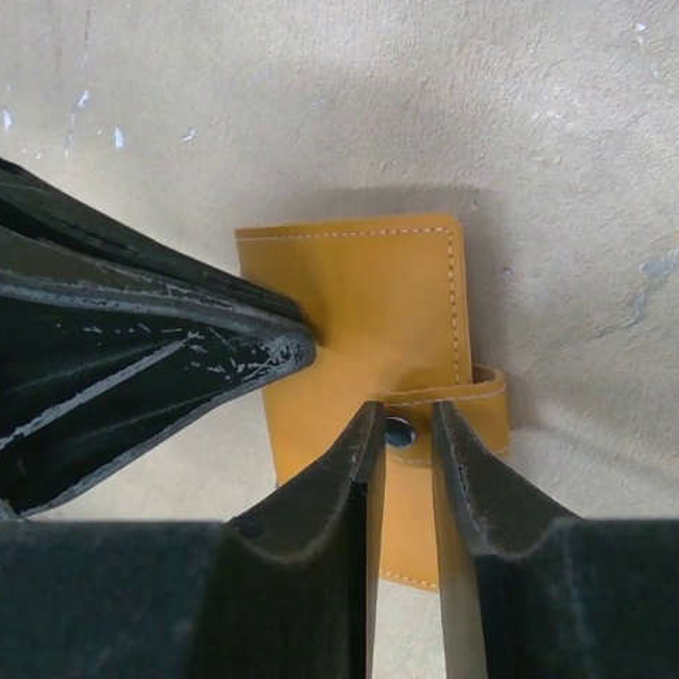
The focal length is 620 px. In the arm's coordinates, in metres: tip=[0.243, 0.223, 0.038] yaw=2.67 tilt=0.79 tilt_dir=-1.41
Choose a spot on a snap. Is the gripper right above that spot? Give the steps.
Snap: pixel (399, 432)
Spot straight below the gripper: (423, 401)
Offset right in the image ≈ -0.006 m
Offset up in the image ≈ -0.009 m
Image right, in the arm's axes = (cos(yaw), sin(yaw)) = (cos(2.67), sin(2.67)) = (-0.891, 0.454)
Image up, in the arm's axes = (-sin(yaw), cos(yaw)) = (-0.454, -0.891)
Move = offset right × image right + offset up × image up = -0.006 × (-0.891, 0.454) + (-0.009) × (-0.454, -0.891) = (0.009, 0.005) m
Goal = tip + move = (0.243, 0.223) + (0.009, 0.005) = (0.252, 0.228) m
Length of the move = √(0.009² + 0.005²) = 0.010 m
Lined up (within 0.02 m)? 0.010 < 0.02, so yes
